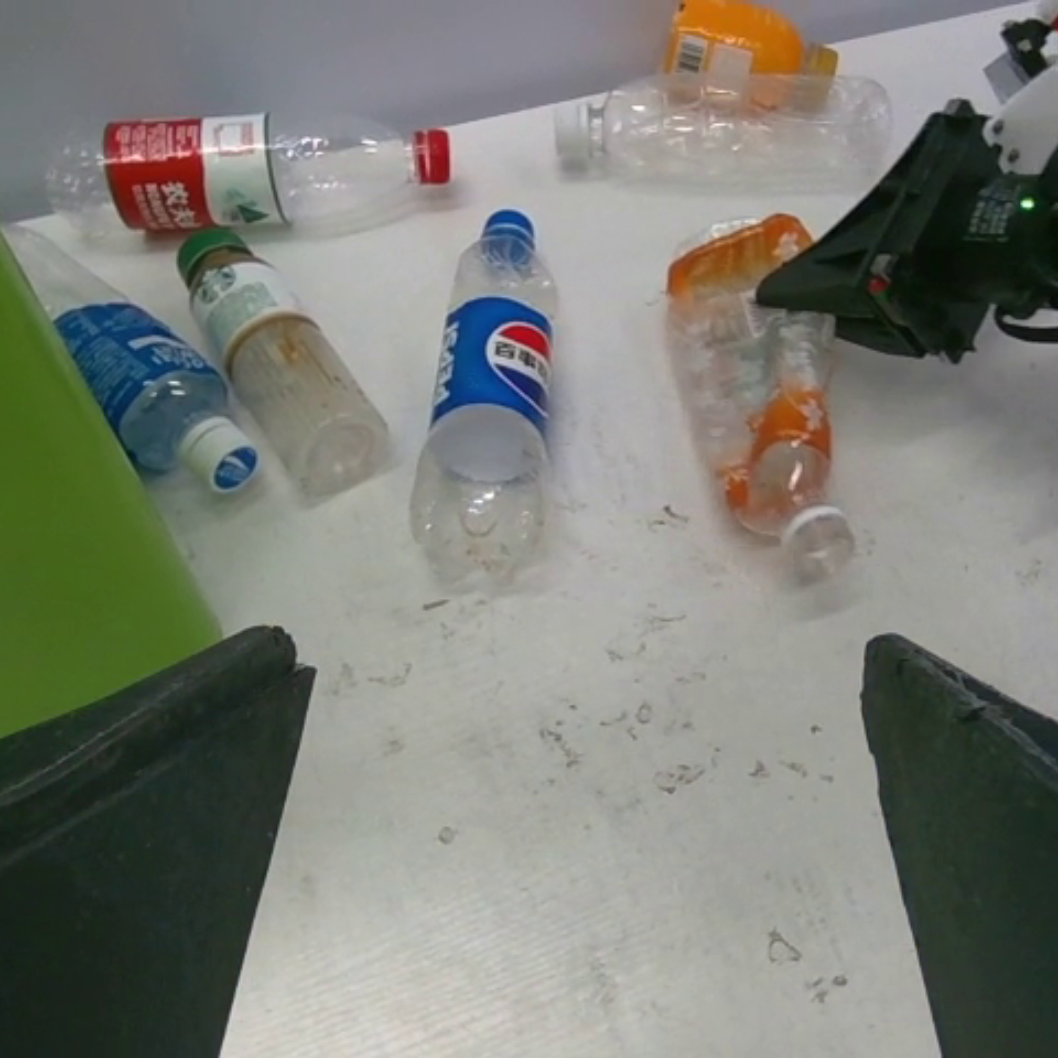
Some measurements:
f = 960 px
**If you slide a sheet of paper up over the printed photo from its bottom edge, which of the bottle at x=294, y=380 or the red cap at x=430, y=142 gets hidden first?
A. the red cap B. the bottle**
B

**Dragging the bottle at x=294, y=380 to the right in the image: toward the centre or away from the centre?
A. toward the centre B. away from the centre**
A

